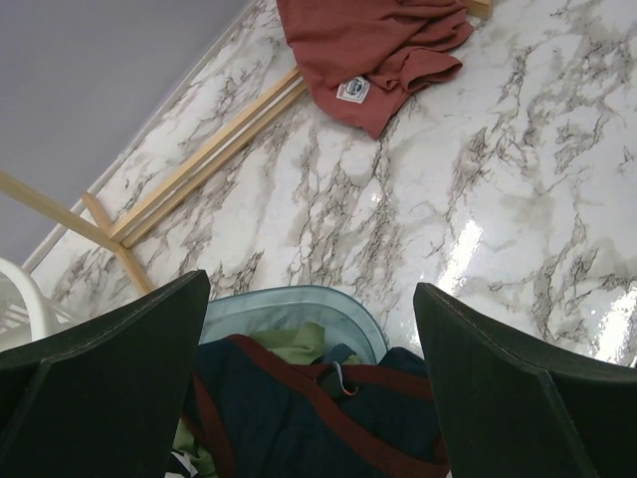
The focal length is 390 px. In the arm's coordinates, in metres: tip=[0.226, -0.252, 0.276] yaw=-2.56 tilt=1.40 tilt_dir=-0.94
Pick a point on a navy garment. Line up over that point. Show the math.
Navy garment: pixel (266, 422)
Where the gripper would land: (377, 379)
Gap right in the picture ~ -0.100 m
Gap up in the picture ~ -0.026 m
Picture right, in the arm's axes = (cos(yaw), sin(yaw)) = (cos(-2.56), sin(-2.56)) = (-0.836, -0.549)
Picture up, in the arm's axes = (-sin(yaw), cos(yaw)) = (0.549, -0.836)
Move = gap right * picture right + gap up * picture up = -0.100 * (-0.836, -0.549) + (-0.026) * (0.549, -0.836) = (0.069, 0.077) m
New position = tip + move = (0.226, -0.252) + (0.069, 0.077) = (0.295, -0.175) m
Length of the move = sqrt(0.069**2 + 0.077**2) = 0.103 m
Lined up before moving (within 0.02 m)? 0.103 >= 0.02, so no
